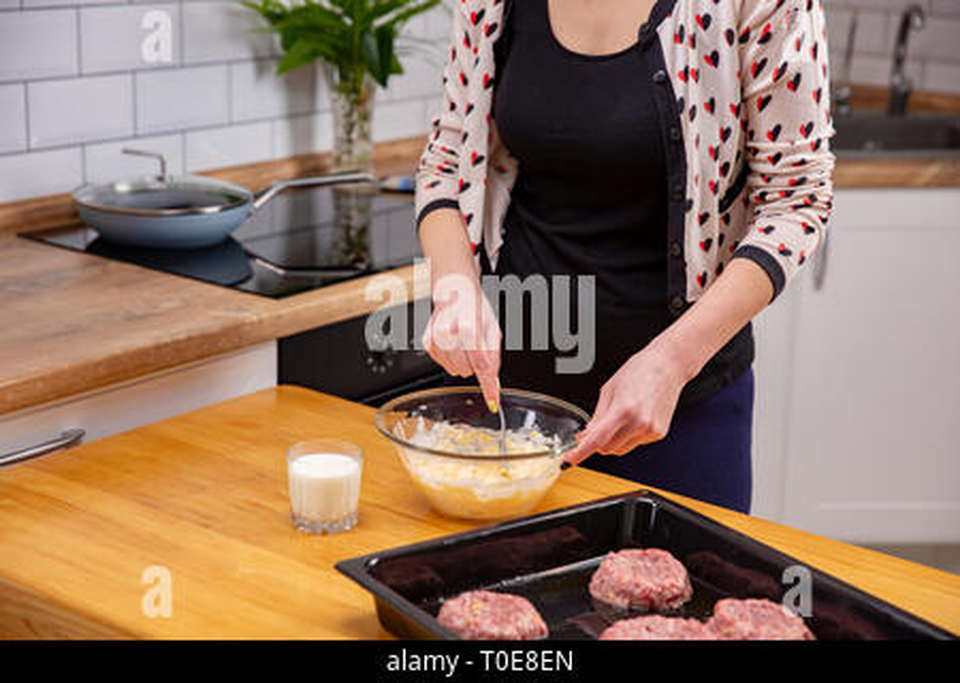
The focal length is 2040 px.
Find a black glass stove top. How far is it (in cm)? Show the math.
Location: (282, 242)
Endpoints: (30, 237), (414, 233)
Size in the image = √((414 - 30)² + (237 - 233)²) = 384 px
Real size ≈ 52.8 cm
Depth = focal length · real size / size in the image = 2040 · 52.8 / 384 = 280.5 cm
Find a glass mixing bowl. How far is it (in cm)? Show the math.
Location: (472, 447)
Endpoints: (380, 432), (572, 447)
Size in the image = √((572 - 380)² + (447 - 432)²) = 193 px
Real size ≈ 18.2 cm
Depth = focal length · real size / size in the image = 2040 · 18.2 / 193 = 192.4 cm
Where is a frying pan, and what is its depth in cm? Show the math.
Location: (180, 205)
Endpoints: (80, 214), (374, 180)
Size in the image = √((374 - 80)² + (214 - 180)²) = 296 px
Real size ≈ 39.5 cm
Depth = focal length · real size / size in the image = 2040 · 39.5 / 296 = 272.2 cm
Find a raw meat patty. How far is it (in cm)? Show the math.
Location: (658, 630)
Endpoints: (600, 634), (709, 630)
Size in the image = √((709 - 600)² + (634 - 630)²) = 109 px
Real size ≈ 8.8 cm
Depth = focal length · real size / size in the image = 2040 · 8.8 / 109 = 164.7 cm
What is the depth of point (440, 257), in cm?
215.2
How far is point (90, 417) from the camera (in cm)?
231.1
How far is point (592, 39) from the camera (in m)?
2.14
